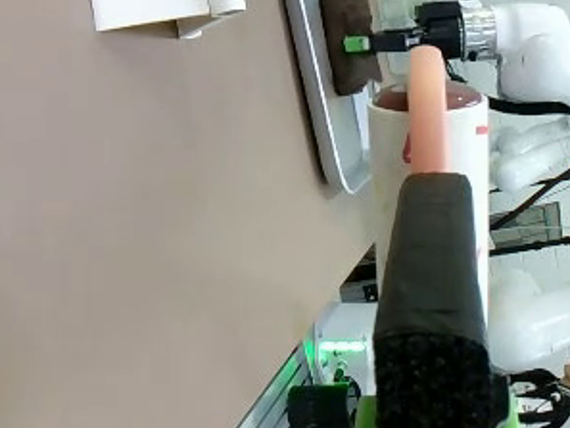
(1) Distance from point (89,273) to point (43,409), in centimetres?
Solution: 9.6 centimeters
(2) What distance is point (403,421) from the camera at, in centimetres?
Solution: 11.0 centimeters
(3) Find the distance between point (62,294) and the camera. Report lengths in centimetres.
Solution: 40.6 centimeters
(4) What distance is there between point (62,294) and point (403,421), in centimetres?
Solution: 33.4 centimeters
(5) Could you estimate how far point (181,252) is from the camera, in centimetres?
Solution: 55.1 centimeters
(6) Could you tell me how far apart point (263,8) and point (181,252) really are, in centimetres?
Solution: 37.4 centimeters
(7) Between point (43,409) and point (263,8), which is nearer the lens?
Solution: point (43,409)
